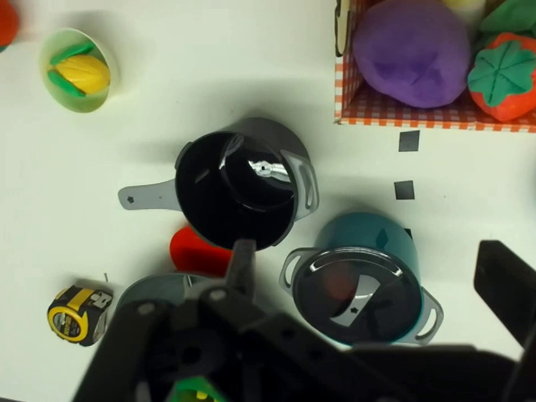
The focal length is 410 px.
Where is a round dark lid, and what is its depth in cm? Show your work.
Position in the image: (330, 298)
Opposite edges: (292, 295), (421, 295)
Size in pixels = 421 - 292 = 129 px
True size ≈ 11.3 cm
Distance = focal length · true size / size in pixels = 410 · 11.3 / 129 = 35.9 cm
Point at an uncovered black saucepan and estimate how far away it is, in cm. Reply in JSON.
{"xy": [229, 190], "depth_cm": 43.3}
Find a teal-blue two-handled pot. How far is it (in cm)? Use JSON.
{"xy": [358, 230], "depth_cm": 37.4}
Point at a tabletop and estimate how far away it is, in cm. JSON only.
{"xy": [15, 173], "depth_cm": 52.0}
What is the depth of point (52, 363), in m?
0.67
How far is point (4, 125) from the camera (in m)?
0.49
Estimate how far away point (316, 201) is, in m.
0.34
